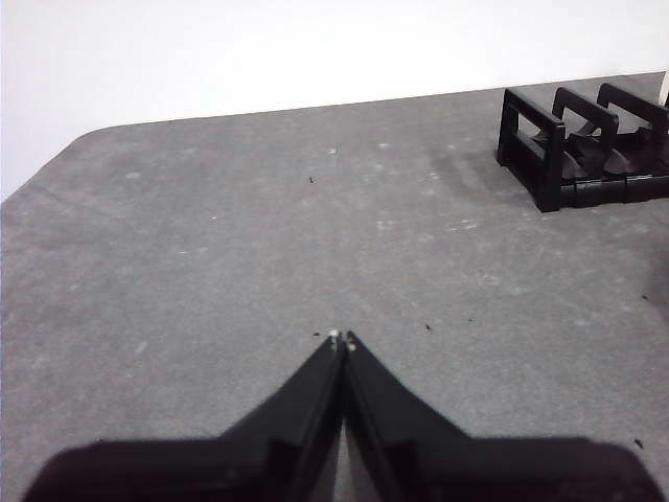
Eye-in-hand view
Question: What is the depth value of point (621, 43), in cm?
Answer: Maybe 72.6 centimeters.

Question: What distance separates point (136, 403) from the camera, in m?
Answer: 0.274 meters or so.

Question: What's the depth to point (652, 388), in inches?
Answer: Roughly 10.0 inches.

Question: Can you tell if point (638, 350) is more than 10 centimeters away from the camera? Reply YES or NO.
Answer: YES

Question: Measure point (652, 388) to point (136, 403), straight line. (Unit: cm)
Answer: About 28.4 centimeters apart.

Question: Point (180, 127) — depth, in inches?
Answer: I'd say 27.4 inches.

